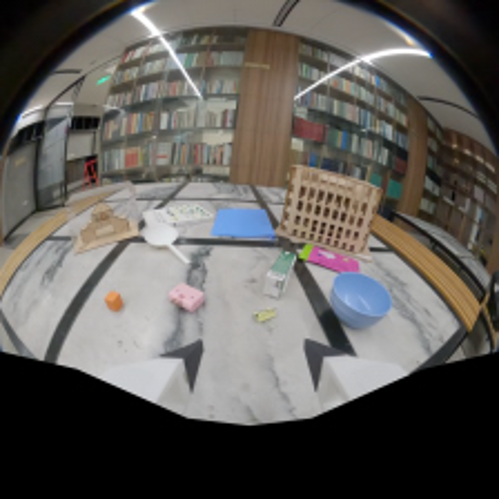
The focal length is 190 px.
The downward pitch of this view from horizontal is 28°.
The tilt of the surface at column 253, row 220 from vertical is 87°.
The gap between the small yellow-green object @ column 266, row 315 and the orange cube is 27.4 centimetres.
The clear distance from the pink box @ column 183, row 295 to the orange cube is 10.8 centimetres.
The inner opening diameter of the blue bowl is 14.0 centimetres.
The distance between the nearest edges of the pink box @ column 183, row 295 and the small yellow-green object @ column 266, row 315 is 10.6 centimetres.
